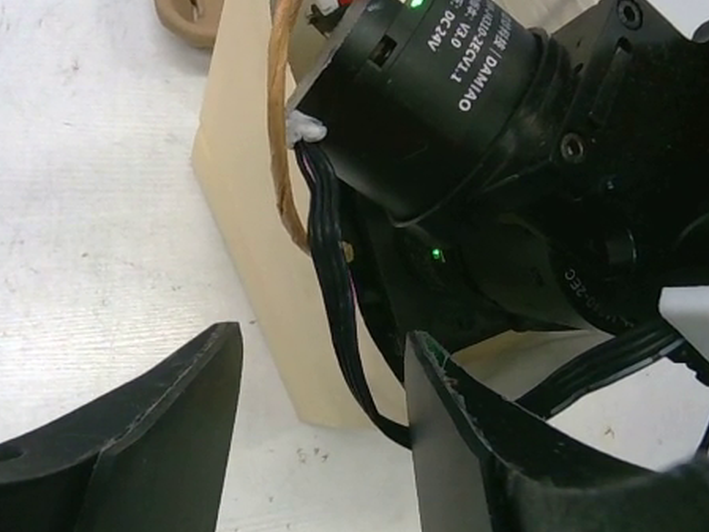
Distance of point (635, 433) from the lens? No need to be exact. 499 mm.
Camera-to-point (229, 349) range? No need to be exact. 136 mm.
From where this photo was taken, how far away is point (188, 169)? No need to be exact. 461 mm.
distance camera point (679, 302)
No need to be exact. 108 mm.
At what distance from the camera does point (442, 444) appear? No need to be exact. 93 mm.
